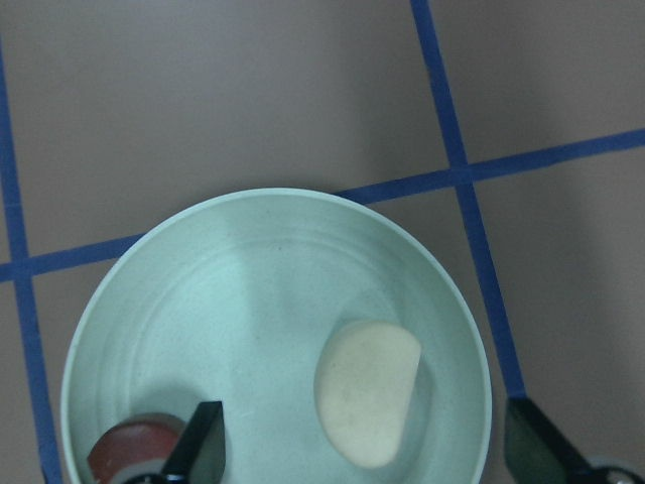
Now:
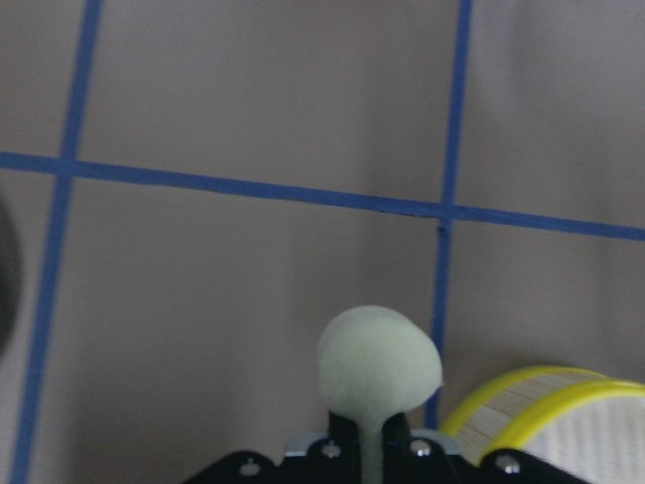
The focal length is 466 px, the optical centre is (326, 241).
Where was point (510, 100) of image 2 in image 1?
out of view
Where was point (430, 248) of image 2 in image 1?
out of view
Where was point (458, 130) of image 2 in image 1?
out of view
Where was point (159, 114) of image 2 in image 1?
[620, 49]
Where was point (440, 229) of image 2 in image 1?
out of view
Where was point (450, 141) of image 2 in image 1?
out of view
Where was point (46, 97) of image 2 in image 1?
[497, 76]
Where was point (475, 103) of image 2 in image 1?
out of view
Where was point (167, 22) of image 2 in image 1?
out of view
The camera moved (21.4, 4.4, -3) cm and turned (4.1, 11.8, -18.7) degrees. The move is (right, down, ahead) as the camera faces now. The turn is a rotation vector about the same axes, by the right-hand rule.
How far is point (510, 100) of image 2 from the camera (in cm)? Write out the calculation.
Same point in image 1: out of view, so can't triangulate
Depth ≈ 35.0 cm
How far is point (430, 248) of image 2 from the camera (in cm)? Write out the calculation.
Same point in image 1: out of view, so can't triangulate
Depth ≈ 32.5 cm
